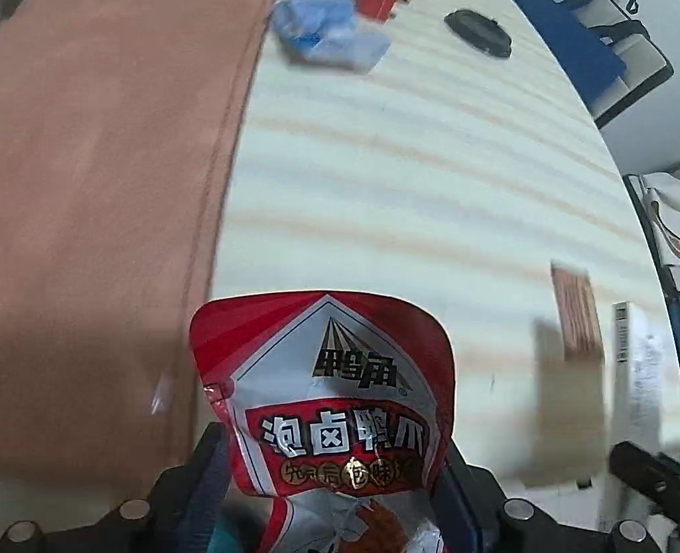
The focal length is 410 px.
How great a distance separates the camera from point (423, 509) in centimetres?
9.9

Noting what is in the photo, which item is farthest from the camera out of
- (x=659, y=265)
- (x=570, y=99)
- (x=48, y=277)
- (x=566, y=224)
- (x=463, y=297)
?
(x=659, y=265)

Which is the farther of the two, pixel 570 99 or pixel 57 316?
pixel 570 99

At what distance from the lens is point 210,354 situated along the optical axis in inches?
4.12

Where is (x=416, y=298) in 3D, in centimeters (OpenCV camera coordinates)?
(4.2, 1.2, 22.3)

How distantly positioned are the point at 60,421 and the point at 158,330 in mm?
63

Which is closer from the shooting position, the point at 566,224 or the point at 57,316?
the point at 57,316

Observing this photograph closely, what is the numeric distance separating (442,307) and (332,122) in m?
0.146

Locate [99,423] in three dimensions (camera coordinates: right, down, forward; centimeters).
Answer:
(-10.4, 6.1, 14.6)

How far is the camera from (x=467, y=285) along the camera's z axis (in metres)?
0.239

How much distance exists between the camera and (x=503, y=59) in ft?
1.391

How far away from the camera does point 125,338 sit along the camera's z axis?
0.549ft

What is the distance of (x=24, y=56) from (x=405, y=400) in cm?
38.4

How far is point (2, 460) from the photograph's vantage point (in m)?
0.121

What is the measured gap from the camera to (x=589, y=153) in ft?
1.264

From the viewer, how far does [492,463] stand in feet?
0.626

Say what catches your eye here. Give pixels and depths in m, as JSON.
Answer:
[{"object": "brown card", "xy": [574, 310], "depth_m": 0.262}, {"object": "black lid", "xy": [477, 31], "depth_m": 0.399}, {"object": "striped table", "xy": [422, 171], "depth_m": 0.273}, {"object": "blue wrapper", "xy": [328, 38], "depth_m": 0.282}]

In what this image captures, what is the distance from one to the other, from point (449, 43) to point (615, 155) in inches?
49.15
